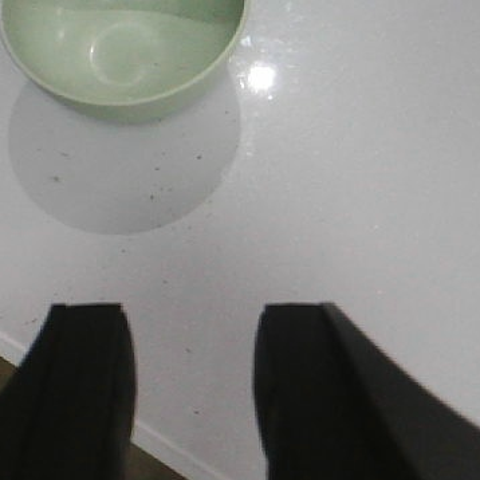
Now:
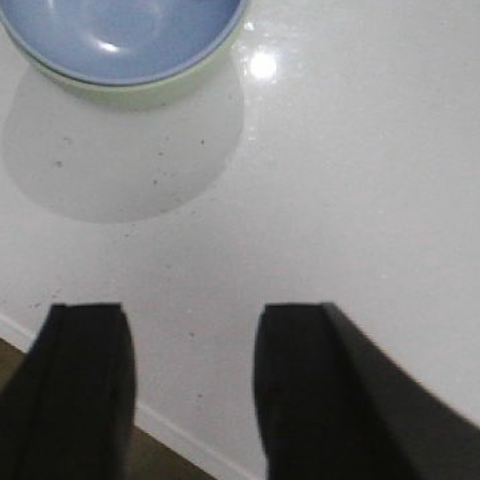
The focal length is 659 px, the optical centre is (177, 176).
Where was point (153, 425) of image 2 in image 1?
[150, 442]
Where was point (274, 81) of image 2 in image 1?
[270, 96]
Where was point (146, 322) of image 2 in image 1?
[143, 338]
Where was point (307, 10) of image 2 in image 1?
[303, 26]
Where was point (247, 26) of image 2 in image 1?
[244, 41]
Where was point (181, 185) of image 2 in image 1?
[178, 200]
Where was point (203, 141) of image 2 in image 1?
[199, 156]
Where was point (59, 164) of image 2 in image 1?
[56, 179]
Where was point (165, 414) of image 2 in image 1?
[162, 431]
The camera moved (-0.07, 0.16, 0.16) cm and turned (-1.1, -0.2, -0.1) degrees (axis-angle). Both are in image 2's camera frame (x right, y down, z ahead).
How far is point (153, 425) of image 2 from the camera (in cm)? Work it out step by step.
In image 1: (150, 442)
Lens distortion: small
With the camera's turn undone = (150, 442) rotated by (1.1, 0.2, 0.1) degrees = (152, 427)
Shift in y = 427 - 425 = 2 px, too small to triangulate
Depth by eye ≈ 31.4 cm
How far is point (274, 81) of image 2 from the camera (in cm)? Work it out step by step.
In image 1: (270, 96)
Lens distortion: small
With the camera's turn undone = (270, 96) rotated by (1.1, 0.2, 0.1) degrees = (273, 83)
Shift in y = 83 - 81 = 2 px, too small to triangulate
Depth by eye ≈ 38.7 cm
